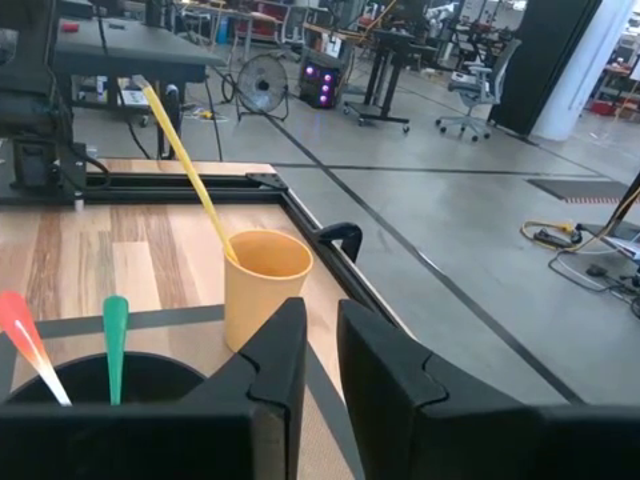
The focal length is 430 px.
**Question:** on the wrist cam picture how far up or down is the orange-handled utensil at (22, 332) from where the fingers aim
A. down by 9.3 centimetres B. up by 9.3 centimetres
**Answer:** A.

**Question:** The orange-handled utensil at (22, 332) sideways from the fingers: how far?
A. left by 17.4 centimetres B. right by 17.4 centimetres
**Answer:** A.

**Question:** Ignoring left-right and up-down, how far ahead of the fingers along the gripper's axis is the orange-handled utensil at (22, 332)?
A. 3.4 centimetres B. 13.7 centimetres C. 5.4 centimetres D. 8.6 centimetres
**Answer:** B.

